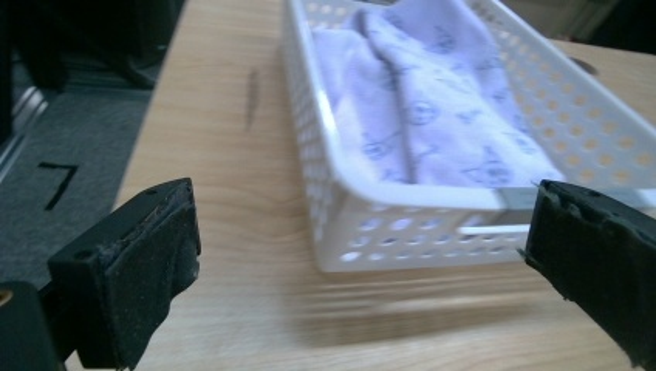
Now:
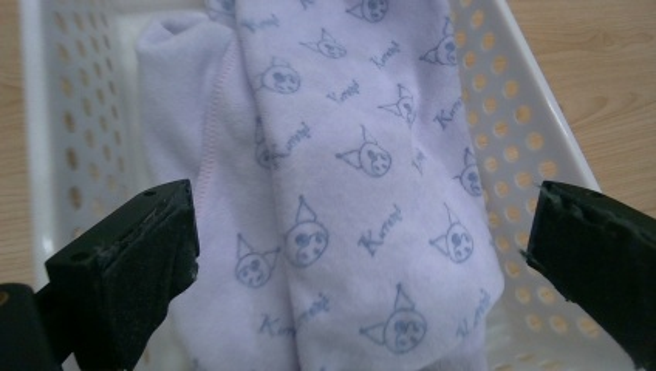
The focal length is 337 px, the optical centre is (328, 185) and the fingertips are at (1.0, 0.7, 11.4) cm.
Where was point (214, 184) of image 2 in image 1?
[348, 106]
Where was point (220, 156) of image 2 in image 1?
[354, 90]
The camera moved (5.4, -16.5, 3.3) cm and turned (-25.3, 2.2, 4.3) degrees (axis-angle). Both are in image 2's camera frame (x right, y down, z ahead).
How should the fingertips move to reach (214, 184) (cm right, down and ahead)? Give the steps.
Same point in image 1: (348, 106)
Lens distortion: small
Corrected for the turn = (348, 106) rotated by (25.3, -2.2, -4.3) degrees = (324, -84)
Shift in y = -84 - 184 = -268 px
Pixels from centre = -84 - 185 = -269 px
Depth = (focal length * move down - pixels from centre * move ahead) / shift = (337 * (-16.5) - (-269) * 3.3) / (-268) = (-5560.5 - (-887.7)) / (-268) = -4672.8 / (-268) = 17.4 cm
Right of the camera = (x - centre x) * depth / focal length = (214 - 328) * 17.4 / 337 = -5.9 cm
Down from the camera = (y - centre y) * depth / focal length = (184 - 185) * 17.4 / 337 = -0.1 cm
From the fingertips = (right, down, depth) - fingertips = (-5.9, -0.1, 17.4) - (1.0, 0.7, 11.4) = (-6.9, -0.8, 6.0) cm
Between the fingers? no
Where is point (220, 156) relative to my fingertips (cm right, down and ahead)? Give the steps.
Same point in image 1: (354, 90)
Lens distortion: small
Corrected for the turn = (354, 90) rotated by (25.3, -2.2, -4.3) degrees = (330, -110)
Shift in y = -110 - 156 = -266 px
Pixels from centre = -110 - 185 = -295 px
Depth = (focal length * move down - pixels from centre * move ahead) / shift = (337 * (-16.5) - (-295) * 3.3) / (-266) = (-5560.5 - (-973.5)) / (-266) = -4587 / (-266) = 17.2 cm
Right of the camera = (x - centre x) * depth / focal length = (220 - 328) * 17.2 / 337 = -5.5 cm
Down from the camera = (y - centre y) * depth / focal length = (156 - 185) * 17.2 / 337 = -1.5 cm
From the fingertips = (right, down, depth) - fingertips = (-5.5, -1.5, 17.2) - (1.0, 0.7, 11.4) = (-6.5, -2.2, 5.8) cm
Between the fingers? no
